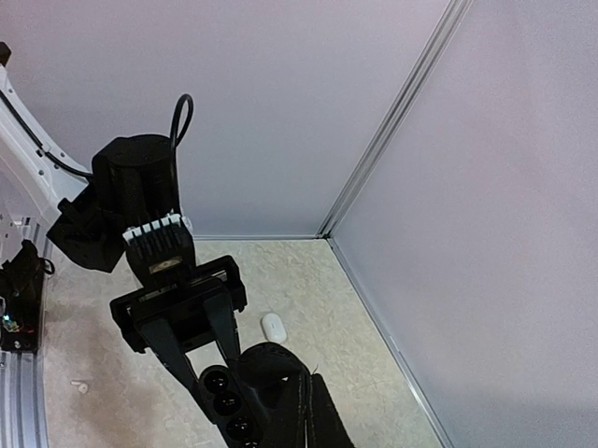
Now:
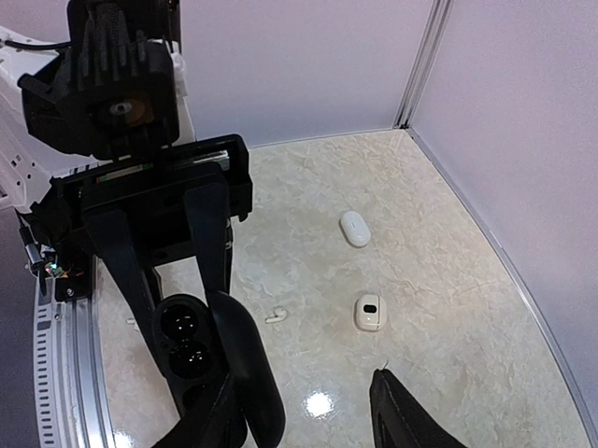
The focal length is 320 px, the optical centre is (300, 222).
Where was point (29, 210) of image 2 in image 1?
[1, 267]
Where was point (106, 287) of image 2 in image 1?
[52, 347]
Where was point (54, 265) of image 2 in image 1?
[6, 317]
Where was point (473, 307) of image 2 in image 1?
[369, 400]
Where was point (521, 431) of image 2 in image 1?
out of view
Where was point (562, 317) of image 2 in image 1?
[449, 410]
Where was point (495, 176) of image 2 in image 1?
[399, 293]
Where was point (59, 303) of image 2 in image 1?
[4, 352]
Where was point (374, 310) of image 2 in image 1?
hidden
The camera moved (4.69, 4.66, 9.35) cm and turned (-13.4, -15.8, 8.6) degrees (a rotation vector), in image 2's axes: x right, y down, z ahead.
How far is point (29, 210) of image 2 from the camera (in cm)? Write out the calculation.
In image 1: (1, 267)
Lens distortion: too large to triangulate
Estimated depth ≈ 31.4 cm
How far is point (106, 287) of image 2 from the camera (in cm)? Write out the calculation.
In image 1: (52, 347)
Lens distortion: too large to triangulate
Estimated depth ≈ 43.0 cm
